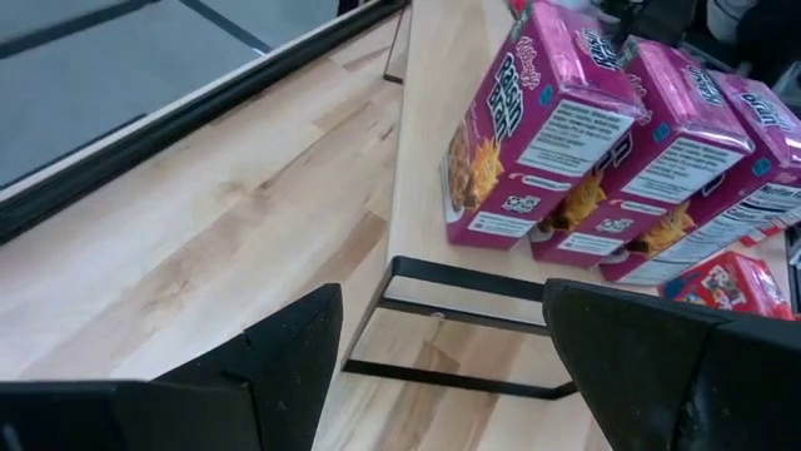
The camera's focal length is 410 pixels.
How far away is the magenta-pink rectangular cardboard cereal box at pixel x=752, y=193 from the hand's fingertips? About 0.179 meters.
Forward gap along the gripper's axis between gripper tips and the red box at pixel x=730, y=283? About 0.242 meters.
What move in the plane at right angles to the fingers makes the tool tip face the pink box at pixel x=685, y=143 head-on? Right: 0.114 meters and up: 0.030 meters.
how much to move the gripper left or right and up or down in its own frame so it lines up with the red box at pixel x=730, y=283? Right: 0.296 meters and down: 0.122 meters.
